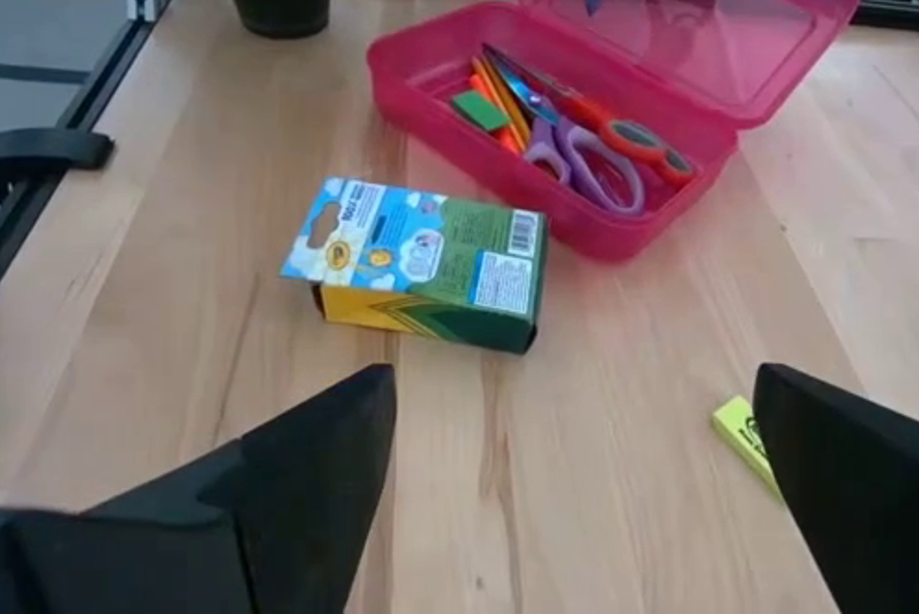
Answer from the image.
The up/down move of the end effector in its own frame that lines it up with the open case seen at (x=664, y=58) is 2 inches up.
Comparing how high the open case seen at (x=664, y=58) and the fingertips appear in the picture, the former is higher.
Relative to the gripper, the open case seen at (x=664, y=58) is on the right.
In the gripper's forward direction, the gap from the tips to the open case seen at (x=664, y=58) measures 14 inches.
